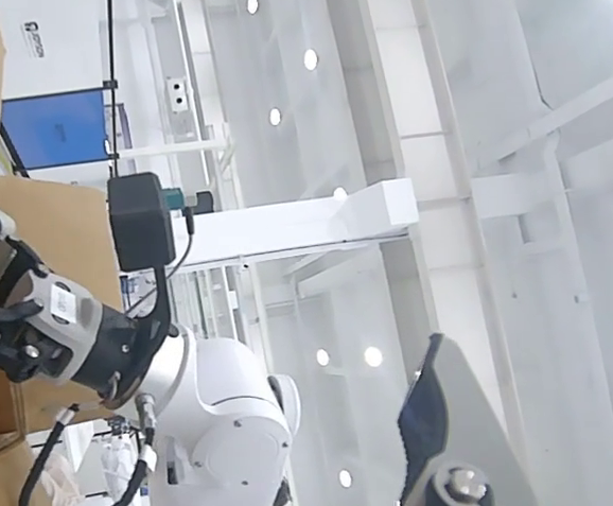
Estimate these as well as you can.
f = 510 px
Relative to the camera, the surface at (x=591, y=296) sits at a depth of 5029 millimetres.
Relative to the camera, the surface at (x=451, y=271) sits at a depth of 5605 millimetres.
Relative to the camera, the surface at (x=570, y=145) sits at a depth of 5123 millimetres.
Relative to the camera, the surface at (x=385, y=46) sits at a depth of 5706 millimetres.
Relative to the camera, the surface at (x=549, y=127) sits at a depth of 5121 millimetres.
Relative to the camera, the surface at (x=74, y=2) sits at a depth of 2983 millimetres.
